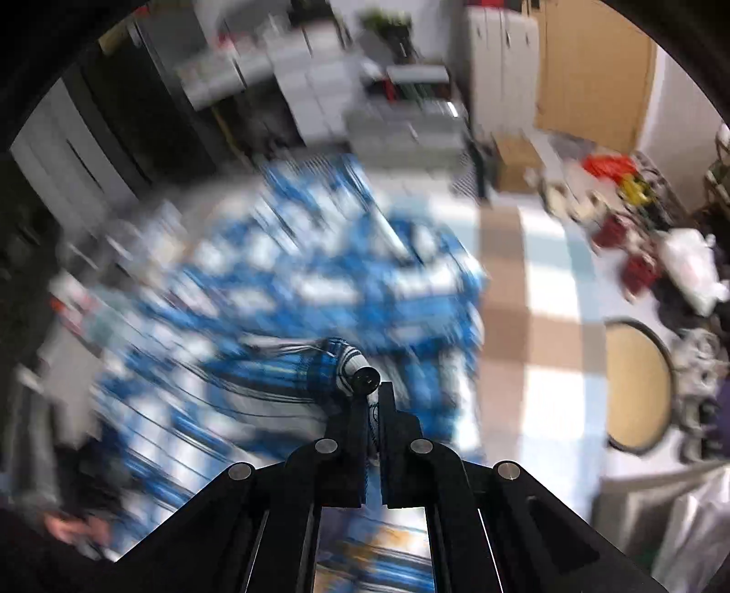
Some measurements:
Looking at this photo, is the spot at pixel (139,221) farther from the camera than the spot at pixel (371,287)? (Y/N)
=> Y
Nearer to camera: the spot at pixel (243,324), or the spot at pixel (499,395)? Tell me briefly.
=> The closer one is the spot at pixel (499,395).
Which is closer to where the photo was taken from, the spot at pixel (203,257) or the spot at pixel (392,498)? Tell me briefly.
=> Closer: the spot at pixel (392,498)
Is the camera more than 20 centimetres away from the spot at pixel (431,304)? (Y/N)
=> Y
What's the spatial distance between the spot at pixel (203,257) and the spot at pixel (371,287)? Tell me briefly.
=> I'd say 28.7 centimetres.
